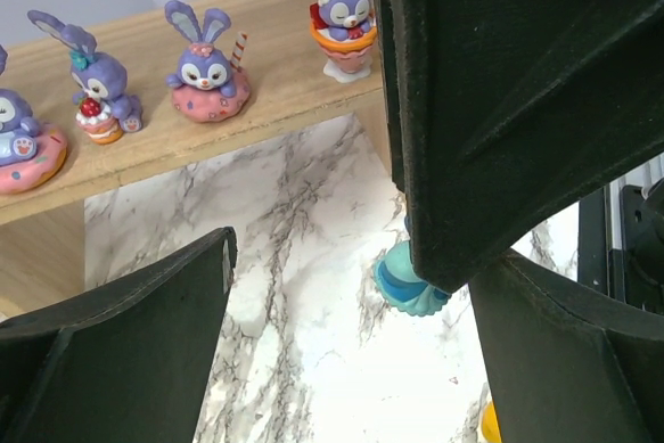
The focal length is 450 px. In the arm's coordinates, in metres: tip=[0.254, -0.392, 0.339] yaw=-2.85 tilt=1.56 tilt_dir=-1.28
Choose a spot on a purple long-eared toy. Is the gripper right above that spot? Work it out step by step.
Purple long-eared toy: pixel (345, 3)
Spot straight below the gripper: (384, 430)
Offset right in the picture ≈ -0.009 m
Offset up in the picture ≈ 0.203 m
Picture right, in the arm's axes = (cos(yaw), sin(yaw)) = (cos(-2.85), sin(-2.85)) = (-0.958, -0.287)
Picture up, in the arm's axes = (-sin(yaw), cos(yaw)) = (0.287, -0.958)
Move = offset right * picture right + offset up * picture up = -0.009 * (-0.958, -0.287) + 0.203 * (0.287, -0.958) = (0.067, -0.192) m
Goal = tip + move = (0.254, -0.392) + (0.067, -0.192) = (0.321, -0.584) m
Length of the move = sqrt(0.067^2 + (-0.192)^2) = 0.203 m
Lined up (within 0.02 m)? 0.203 >= 0.02, so no
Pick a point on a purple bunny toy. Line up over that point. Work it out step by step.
Purple bunny toy: pixel (99, 74)
Spot straight below the gripper: (384, 430)
Offset right in the picture ≈ -0.176 m
Offset up in the picture ≈ 0.165 m
Picture right, in the arm's axes = (cos(yaw), sin(yaw)) = (cos(-2.85), sin(-2.85)) = (-0.958, -0.287)
Picture up, in the arm's axes = (-sin(yaw), cos(yaw)) = (0.287, -0.958)
Move = offset right * picture right + offset up * picture up = -0.176 * (-0.958, -0.287) + 0.165 * (0.287, -0.958) = (0.216, -0.108) m
Goal = tip + move = (0.254, -0.392) + (0.216, -0.108) = (0.470, -0.500) m
Length of the move = sqrt(0.216^2 + (-0.108)^2) = 0.241 m
Lined up to begin with (within 0.02 m)? 0.241 >= 0.02, so no
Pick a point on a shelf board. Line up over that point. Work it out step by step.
Shelf board: pixel (294, 97)
Spot straight below the gripper: (384, 430)
Offset right in the picture ≈ -0.056 m
Offset up in the picture ≈ 0.190 m
Picture right, in the arm's axes = (cos(yaw), sin(yaw)) = (cos(-2.85), sin(-2.85)) = (-0.958, -0.287)
Picture up, in the arm's axes = (-sin(yaw), cos(yaw)) = (0.287, -0.958)
Move = offset right * picture right + offset up * picture up = -0.056 * (-0.958, -0.287) + 0.190 * (0.287, -0.958) = (0.108, -0.166) m
Goal = tip + move = (0.254, -0.392) + (0.108, -0.166) = (0.362, -0.558) m
Length of the move = sqrt(0.108^2 + (-0.166)^2) = 0.198 m
Lined up to begin with (within 0.02 m)? 0.198 >= 0.02, so no
